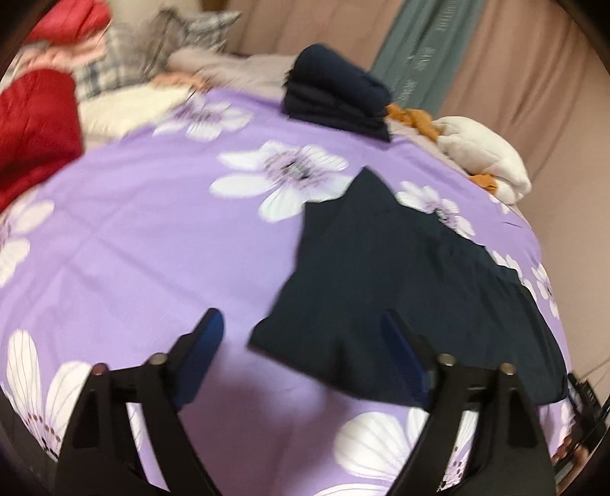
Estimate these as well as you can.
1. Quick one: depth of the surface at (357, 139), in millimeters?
About 552 millimeters
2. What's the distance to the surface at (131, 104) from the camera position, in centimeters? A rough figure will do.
About 31 centimeters
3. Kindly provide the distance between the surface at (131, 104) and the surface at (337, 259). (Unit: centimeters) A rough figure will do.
About 51 centimeters
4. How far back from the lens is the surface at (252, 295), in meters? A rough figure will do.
About 0.19 meters
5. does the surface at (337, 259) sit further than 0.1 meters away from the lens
Yes
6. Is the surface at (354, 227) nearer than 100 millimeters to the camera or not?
No
